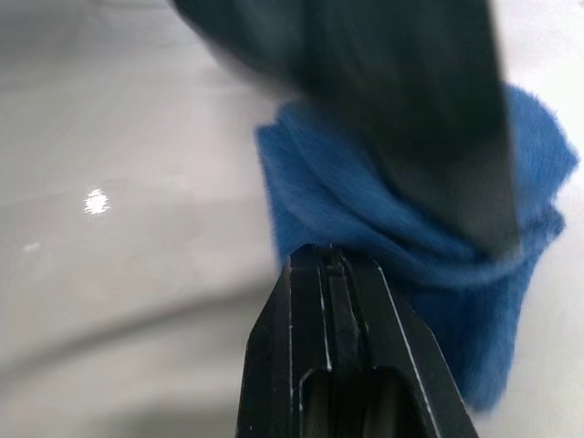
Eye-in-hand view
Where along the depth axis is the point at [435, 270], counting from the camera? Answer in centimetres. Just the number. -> 8.3
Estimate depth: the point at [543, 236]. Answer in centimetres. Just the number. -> 9.1
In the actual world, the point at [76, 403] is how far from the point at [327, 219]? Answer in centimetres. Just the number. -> 7.4
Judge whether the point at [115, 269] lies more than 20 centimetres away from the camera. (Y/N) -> N.
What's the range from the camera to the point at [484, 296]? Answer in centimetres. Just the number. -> 8.2
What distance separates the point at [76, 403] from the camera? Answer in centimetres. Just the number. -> 8.4
